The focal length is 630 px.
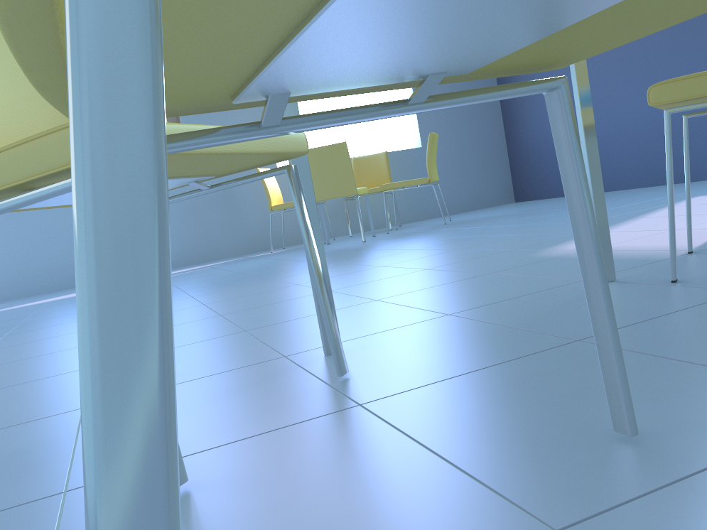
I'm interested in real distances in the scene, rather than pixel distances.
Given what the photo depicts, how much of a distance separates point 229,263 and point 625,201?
2.69 m

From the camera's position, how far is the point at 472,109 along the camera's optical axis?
6.39 meters

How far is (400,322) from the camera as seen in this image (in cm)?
130

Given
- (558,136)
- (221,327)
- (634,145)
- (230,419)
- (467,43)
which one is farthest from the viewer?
(634,145)

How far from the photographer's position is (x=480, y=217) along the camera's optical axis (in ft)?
16.2

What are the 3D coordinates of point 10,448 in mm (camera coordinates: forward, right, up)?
(893, -486, -260)

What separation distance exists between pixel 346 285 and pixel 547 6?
178 centimetres

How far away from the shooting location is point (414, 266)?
7.49 ft

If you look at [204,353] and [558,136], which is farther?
[204,353]

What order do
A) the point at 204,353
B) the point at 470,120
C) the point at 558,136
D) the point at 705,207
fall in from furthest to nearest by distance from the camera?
the point at 470,120 → the point at 705,207 → the point at 204,353 → the point at 558,136

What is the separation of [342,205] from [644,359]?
520 centimetres

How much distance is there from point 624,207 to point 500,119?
344 centimetres

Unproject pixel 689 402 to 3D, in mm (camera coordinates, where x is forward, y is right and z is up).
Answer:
(631, 338, -138)

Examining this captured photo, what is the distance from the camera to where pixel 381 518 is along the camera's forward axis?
509 mm

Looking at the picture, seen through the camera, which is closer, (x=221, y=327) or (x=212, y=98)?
(x=212, y=98)

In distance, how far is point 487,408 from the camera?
2.35 ft

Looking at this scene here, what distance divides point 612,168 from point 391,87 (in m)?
5.27

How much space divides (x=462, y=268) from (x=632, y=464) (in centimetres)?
149

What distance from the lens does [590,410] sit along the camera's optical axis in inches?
25.9

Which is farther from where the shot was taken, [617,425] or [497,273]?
[497,273]

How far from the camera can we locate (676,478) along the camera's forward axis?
1.61 ft

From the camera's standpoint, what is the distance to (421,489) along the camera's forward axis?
55cm

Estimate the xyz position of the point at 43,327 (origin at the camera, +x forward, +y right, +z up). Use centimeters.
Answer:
(244, -120, -24)
